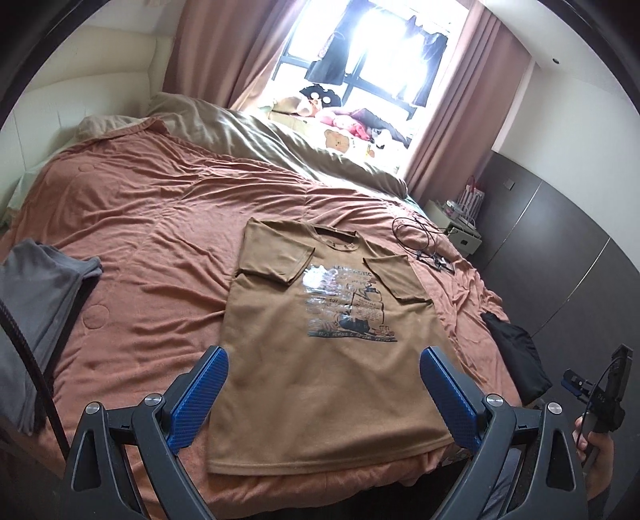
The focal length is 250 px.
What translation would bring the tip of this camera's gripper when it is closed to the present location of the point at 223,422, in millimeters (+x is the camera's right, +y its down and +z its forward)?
(-125, 153, 132)

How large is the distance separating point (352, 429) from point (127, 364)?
349 millimetres

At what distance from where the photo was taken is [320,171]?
116.4cm

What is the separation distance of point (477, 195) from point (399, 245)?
54.01 inches

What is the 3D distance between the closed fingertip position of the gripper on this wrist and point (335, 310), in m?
0.378

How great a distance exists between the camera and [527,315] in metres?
1.254

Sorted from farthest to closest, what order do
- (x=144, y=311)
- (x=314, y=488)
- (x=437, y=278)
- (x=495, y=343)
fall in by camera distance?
(x=437, y=278), (x=495, y=343), (x=144, y=311), (x=314, y=488)

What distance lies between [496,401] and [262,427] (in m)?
0.298

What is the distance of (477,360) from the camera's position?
1.780 ft

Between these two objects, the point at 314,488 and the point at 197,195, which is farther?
the point at 197,195

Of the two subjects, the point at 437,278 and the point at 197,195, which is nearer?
the point at 197,195

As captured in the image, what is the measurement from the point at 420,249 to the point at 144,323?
36.59 inches

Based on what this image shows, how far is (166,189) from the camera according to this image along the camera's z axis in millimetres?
605

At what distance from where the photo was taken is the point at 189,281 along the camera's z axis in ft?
1.391

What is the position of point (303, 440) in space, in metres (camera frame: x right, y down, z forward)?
(-0.023, 0.220, 0.279)

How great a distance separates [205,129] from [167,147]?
233mm

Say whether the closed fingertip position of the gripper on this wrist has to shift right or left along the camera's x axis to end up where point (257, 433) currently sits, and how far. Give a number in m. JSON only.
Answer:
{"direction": "left", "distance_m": 0.082}

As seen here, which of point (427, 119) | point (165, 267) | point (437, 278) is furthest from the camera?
point (427, 119)

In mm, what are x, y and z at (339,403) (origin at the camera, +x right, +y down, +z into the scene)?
(29, 194, 345)

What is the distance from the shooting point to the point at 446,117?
132.3cm

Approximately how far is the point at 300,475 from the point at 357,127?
197.9cm

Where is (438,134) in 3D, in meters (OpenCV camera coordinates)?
(0.869, -1.052, 1.439)

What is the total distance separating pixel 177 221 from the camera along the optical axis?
1.813 ft

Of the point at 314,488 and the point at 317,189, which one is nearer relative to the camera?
the point at 314,488

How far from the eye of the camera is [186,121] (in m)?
0.834

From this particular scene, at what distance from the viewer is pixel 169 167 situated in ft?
2.218

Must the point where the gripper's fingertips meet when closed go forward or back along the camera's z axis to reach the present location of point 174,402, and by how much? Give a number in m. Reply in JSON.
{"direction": "back", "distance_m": 0.064}
